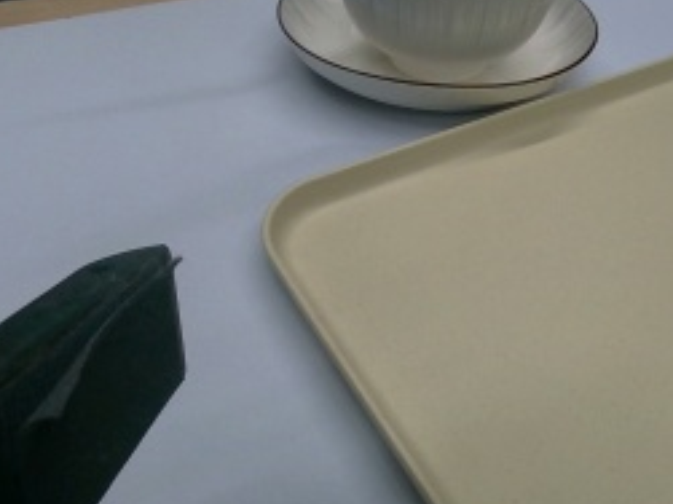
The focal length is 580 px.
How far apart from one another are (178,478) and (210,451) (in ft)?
0.037

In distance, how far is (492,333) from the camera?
20.4cm

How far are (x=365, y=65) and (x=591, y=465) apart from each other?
240 millimetres

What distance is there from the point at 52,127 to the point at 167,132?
0.184 feet

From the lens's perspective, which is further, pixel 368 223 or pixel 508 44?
pixel 508 44

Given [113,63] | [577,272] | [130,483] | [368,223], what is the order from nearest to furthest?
[130,483] → [577,272] → [368,223] → [113,63]

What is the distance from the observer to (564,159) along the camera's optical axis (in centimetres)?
27.2

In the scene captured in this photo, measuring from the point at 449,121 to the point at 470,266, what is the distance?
4.11 inches

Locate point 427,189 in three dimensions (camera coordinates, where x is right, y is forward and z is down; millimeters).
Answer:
(41, 258, -28)

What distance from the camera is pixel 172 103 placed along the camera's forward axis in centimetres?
31.6

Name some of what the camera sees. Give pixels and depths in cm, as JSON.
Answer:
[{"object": "tray", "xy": [644, 266], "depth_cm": 22.3}]

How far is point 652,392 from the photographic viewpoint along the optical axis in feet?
0.606

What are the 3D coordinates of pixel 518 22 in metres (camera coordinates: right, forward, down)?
(0.087, 0.266, -0.109)

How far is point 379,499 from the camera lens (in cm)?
16.8

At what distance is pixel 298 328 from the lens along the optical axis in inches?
8.35

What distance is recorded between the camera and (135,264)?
0.086 metres

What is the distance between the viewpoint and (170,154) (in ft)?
0.935

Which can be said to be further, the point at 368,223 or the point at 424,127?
the point at 424,127
